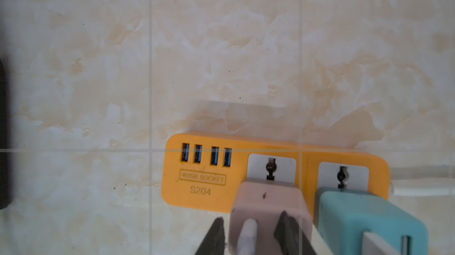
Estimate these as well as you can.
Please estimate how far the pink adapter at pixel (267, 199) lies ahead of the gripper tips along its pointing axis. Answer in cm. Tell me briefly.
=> 1.6 cm.
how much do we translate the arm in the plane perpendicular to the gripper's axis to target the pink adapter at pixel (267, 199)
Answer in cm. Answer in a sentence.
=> The move is 0.6 cm right and 0.2 cm up.
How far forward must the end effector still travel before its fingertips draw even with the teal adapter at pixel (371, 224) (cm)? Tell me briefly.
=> Something like 0.6 cm.
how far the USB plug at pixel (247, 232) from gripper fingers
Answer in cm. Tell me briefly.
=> approx 0.9 cm
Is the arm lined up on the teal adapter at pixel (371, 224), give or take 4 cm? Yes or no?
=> no
